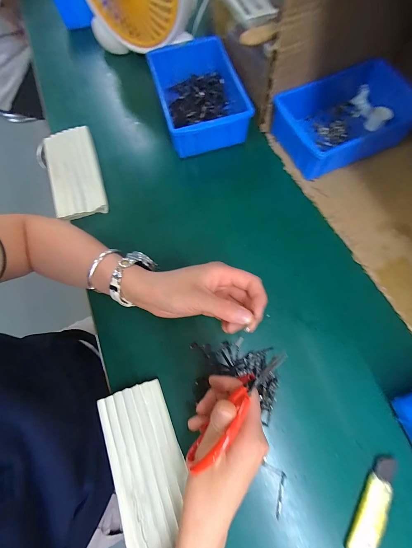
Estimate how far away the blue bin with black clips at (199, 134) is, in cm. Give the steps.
Edges: (187, 42), (219, 149)
True span ≈ 19.9 cm
Apparent span = √((219 − 187)² + (149 − 42)²) = 112 px
Focal length ≈ 250 px
Distance = focal length × true span ÷ apparent span = 250 × 19.9 ÷ 112 = 44.4 cm
